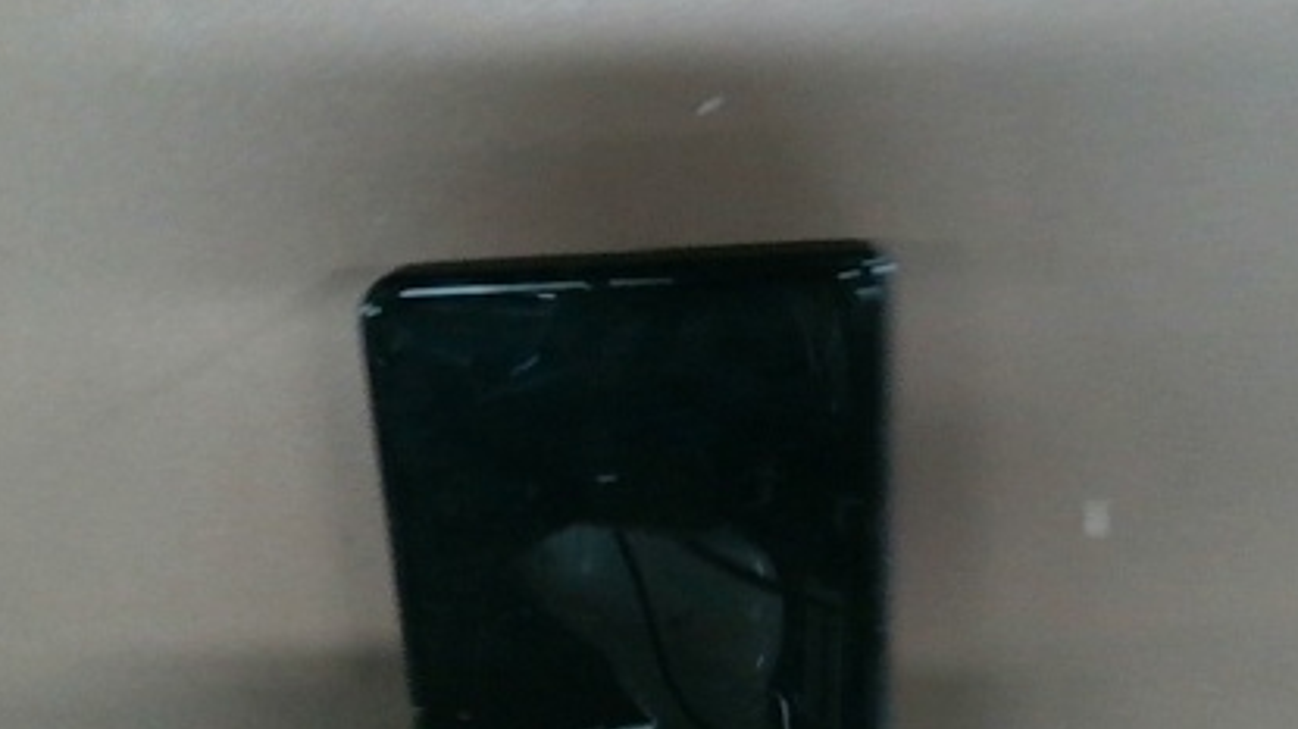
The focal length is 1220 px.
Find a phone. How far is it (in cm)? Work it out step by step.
Location: (636, 442)
Edges: (414, 708), (883, 708)
Size in the image = 883 − 414 = 469 px
Physical size ≈ 6.5 cm
Distance from the camera = focal length × physical size / size in the image = 1220 × 6.5 / 469 = 16.9 cm
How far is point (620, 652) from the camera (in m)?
0.164
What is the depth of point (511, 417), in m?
0.155
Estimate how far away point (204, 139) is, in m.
0.166
